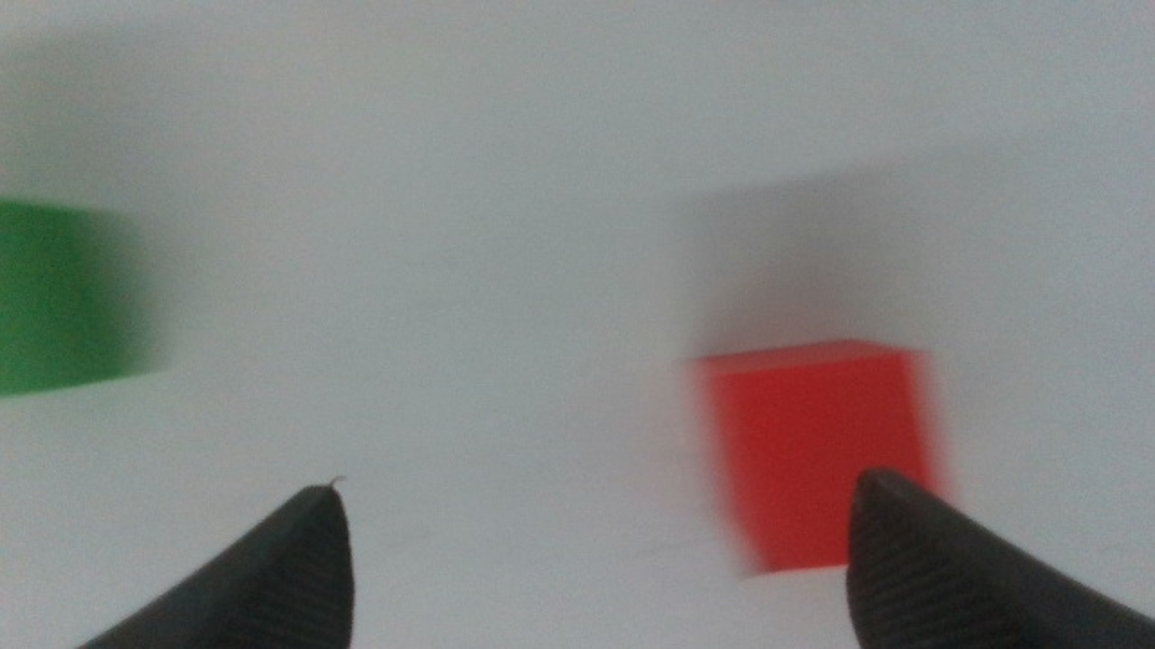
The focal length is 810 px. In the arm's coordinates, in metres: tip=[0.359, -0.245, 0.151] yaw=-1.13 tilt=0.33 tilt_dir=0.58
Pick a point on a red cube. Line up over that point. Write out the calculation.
Red cube: pixel (816, 404)
Where the gripper would land: (618, 399)
Gap right in the image ≈ 0.046 m
Gap up in the image ≈ 0.005 m
Image right, in the arm's axes = (cos(yaw), sin(yaw)) = (cos(-1.13), sin(-1.13)) = (0.427, -0.904)
Image up, in the arm's axes = (-sin(yaw), cos(yaw)) = (0.904, 0.427)
Move = gap right × image right + gap up × image up = 0.046 × (0.427, -0.904) + 0.005 × (0.904, 0.427) = (0.024, -0.039) m
Target = tip + move = (0.359, -0.245) + (0.024, -0.039) = (0.383, -0.284) m
Length of the move = √(0.024² + (-0.039)²) = 0.046 m
Lined up before the move (within 0.02 m)? 0.046 ≥ 0.02, so no
